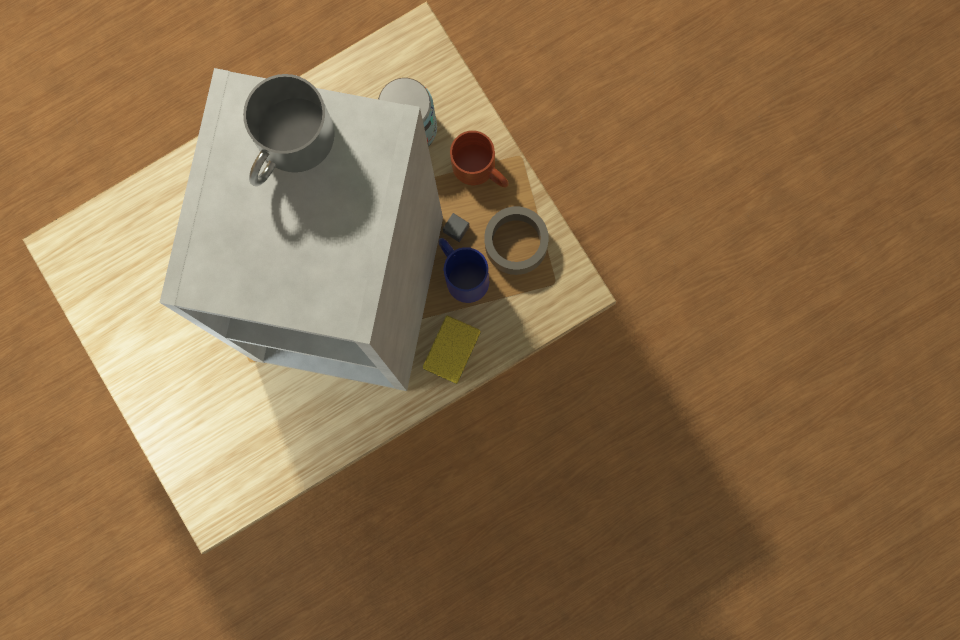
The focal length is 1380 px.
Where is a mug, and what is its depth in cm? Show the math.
Location: (287, 126)
Edges: (283, 74), (293, 171)
Apparent size = sqrt((293 - 283)^2 + (171 - 74)^2) = 98 px
Real size ≈ 11.0 cm
Distance = focal length * real size / apparent size = 1380 * 11.0 / 98 = 154.9 cm
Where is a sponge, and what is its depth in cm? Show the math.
Location: (451, 349)
Edges: (439, 375), (463, 322)
Apparent size = sqrt((463 - 439)^2 + (375 - 322)^2) = 58 px
Real size ≈ 9.0 cm
Distance = focal length * real size / apparent size = 1380 * 9.0 / 58 = 214.1 cm
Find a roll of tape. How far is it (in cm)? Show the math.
Location: (514, 216)
Edges: (511, 273), (520, 207)
Apparent size = sqrt((520 - 511)^2 + (273 - 207)^2) = 67 px
Real size ≈ 10.6 cm
Distance = focal length * real size / apparent size = 1380 * 10.6 / 67 = 218.3 cm
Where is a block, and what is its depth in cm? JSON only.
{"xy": [456, 227], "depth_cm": 216.8}
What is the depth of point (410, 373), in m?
2.164
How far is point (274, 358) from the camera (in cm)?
215.7
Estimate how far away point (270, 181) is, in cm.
159.8
